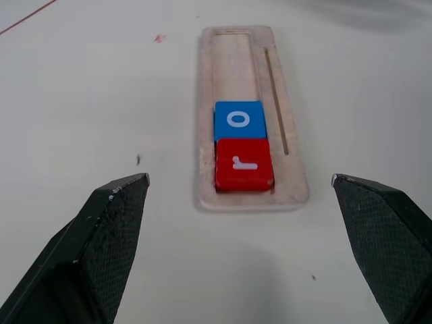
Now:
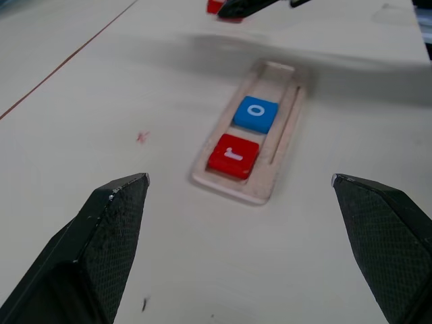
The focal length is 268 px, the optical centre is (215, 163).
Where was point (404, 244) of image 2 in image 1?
on the gripper
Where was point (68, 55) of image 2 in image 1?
out of view
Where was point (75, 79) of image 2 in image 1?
out of view
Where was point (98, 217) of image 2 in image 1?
on the gripper
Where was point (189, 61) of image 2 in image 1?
out of view
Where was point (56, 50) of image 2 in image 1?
out of view
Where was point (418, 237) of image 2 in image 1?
on the gripper
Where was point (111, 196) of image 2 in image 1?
on the gripper
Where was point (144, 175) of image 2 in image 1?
on the gripper
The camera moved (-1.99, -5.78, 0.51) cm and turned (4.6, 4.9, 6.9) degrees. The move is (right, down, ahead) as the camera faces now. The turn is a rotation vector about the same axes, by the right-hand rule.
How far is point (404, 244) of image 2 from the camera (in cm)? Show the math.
Match in image 1: it moves with the camera, so can't triangulate
Depth by eye ~ 6.3 cm
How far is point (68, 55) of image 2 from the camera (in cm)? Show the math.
Match in image 1: out of view, so can't triangulate
Depth by eye ~ 27.5 cm
